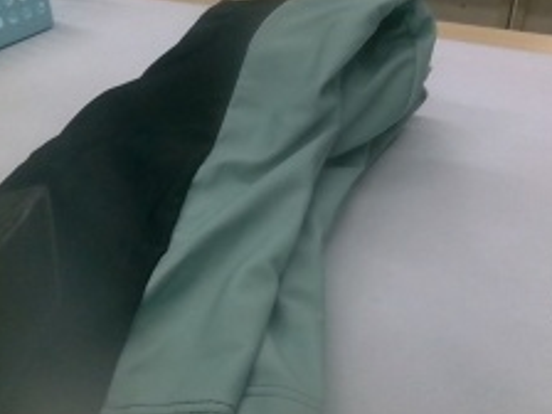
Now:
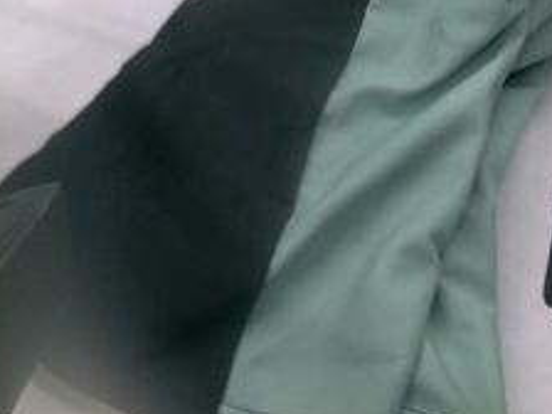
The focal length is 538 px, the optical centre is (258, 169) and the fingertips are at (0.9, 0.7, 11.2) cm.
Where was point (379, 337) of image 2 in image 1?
[230, 333]
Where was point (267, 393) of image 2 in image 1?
[140, 391]
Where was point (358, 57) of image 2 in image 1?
[221, 142]
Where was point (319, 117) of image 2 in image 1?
[190, 183]
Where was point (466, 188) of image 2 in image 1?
[297, 227]
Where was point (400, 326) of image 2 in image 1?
[246, 323]
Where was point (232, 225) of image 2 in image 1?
[116, 264]
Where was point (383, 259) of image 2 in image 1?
[234, 280]
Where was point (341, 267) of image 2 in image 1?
[203, 290]
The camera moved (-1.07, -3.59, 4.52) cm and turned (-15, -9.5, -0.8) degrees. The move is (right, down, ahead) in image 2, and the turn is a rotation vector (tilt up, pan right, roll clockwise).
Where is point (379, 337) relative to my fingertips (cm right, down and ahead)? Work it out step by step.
Same point in image 1: (230, 333)
Lens distortion: small
With the camera's turn undone = (230, 333) rotated by (15, 9.5, 0.8) degrees = (318, 188)
Shift in y = 188 - 337 = -149 px
Pixels from centre = 188 - 169 = 19 px
Depth = (focal length * move down - pixels from centre * move ahead) / shift = (538 * (-3.59) - 19 * 4.52) / (-149) = (-1931.42 - 85.88) / (-149) = -2017.3 / (-149) = 13.5 cm
Right of the camera = (x - centre x) * depth / focal length = (379 - 258) * 13.5 / 538 = 3.0 cm
Down from the camera = (y - centre y) * depth / focal length = (337 - 169) * 13.5 / 538 = 4.2 cm
From the fingertips = (right, down, depth) - fingertips = (3.0, 4.2, 13.5) - (0.9, 0.7, 11.2) = (2.1, 3.5, 2.3) cm
Between the fingers? no
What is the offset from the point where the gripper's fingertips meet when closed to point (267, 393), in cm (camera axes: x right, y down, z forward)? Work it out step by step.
Same point in image 1: (140, 391)
Lens distortion: small
With the camera's turn undone = (140, 391) rotated by (15, 9.5, 0.8) degrees = (234, 235)
Shift in y = 235 - 393 = -158 px
Pixels from centre = 235 - 169 = 66 px
Depth = (focal length * move down - pixels from centre * move ahead) / shift = (538 * (-3.59) - 66 * 4.52) / (-158) = (-1931.42 - 298.32) / (-158) = -2229.74 / (-158) = 14.1 cm
Right of the camera = (x - centre x) * depth / focal length = (267 - 258) * 14.1 / 538 = 0.2 cm
Down from the camera = (y - centre y) * depth / focal length = (393 - 169) * 14.1 / 538 = 5.9 cm
From the fingertips = (right, down, depth) - fingertips = (0.2, 5.9, 14.1) - (0.9, 0.7, 11.2) = (-0.7, 5.2, 2.9) cm
Between the fingers? no
